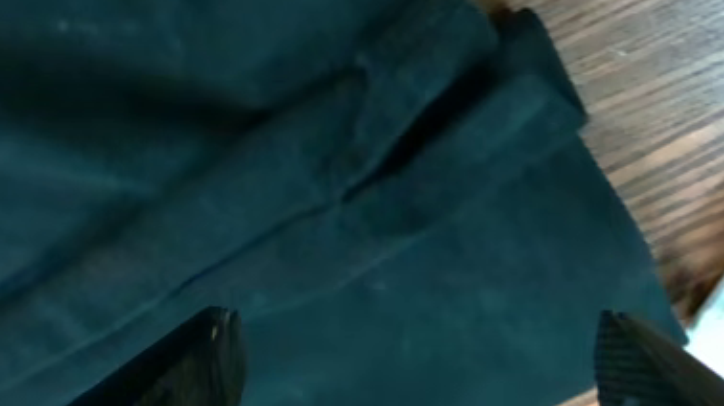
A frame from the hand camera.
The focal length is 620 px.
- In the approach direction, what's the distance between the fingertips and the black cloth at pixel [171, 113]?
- 2.3 in in the pointing direction.
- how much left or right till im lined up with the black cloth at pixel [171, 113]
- Approximately 2.3 in to the left.
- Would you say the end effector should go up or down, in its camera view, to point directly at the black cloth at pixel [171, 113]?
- Needs to go up.
